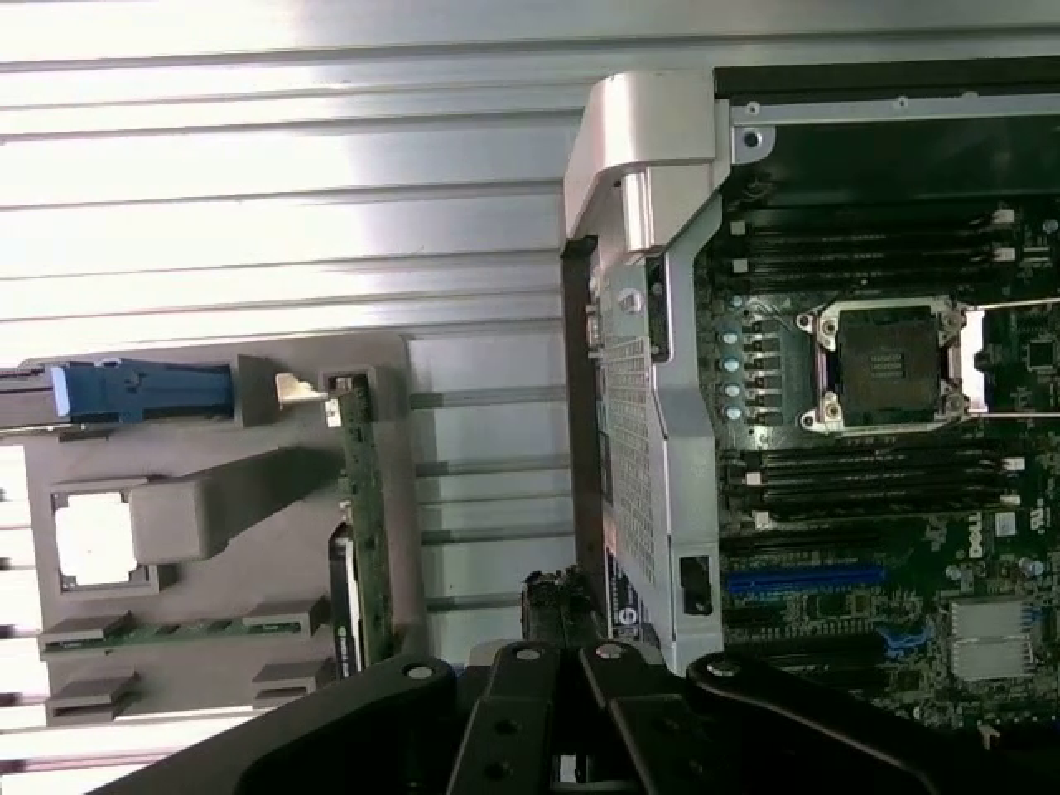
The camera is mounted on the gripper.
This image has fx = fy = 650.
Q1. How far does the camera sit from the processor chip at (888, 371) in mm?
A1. It's 362mm away.

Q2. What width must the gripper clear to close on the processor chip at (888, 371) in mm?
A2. My estimate is 59mm.

